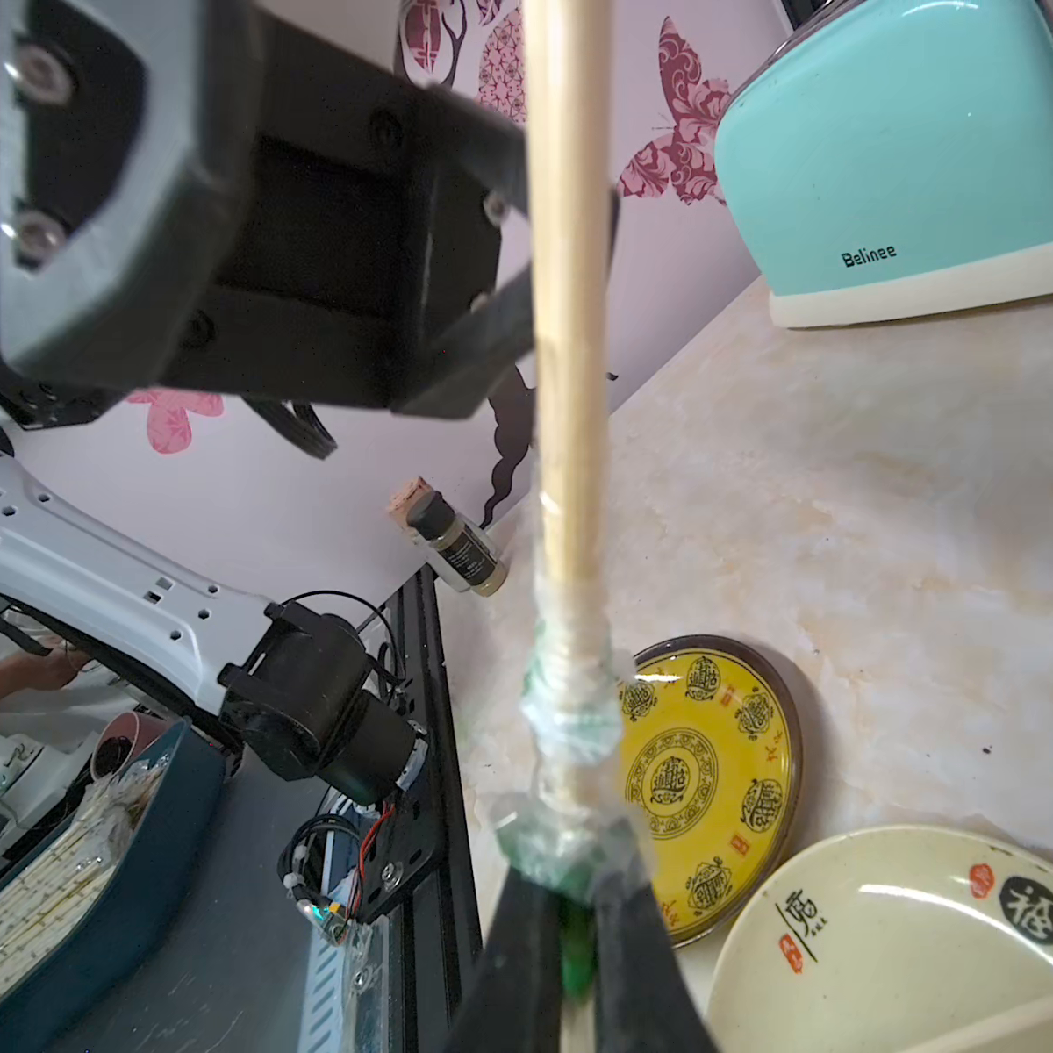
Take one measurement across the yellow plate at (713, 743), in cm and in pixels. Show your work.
Real size ≈ 13.4 cm
Edges: (707, 636), (717, 923)
Size in the image = √((717 − 707)² + (923 − 636)²) = 287 px
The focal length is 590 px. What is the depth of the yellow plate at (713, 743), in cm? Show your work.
Depth = focal length × real size / size in the image = 590 × 13.4 / 287 = 27.5 cm
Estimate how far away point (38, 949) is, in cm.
50.8
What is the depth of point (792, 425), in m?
0.459
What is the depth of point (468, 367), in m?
0.113
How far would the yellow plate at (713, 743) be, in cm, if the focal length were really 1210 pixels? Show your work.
Depth = focal length × real size / size in the image = 1210 × 13.4 / 287 = 56.5 cm
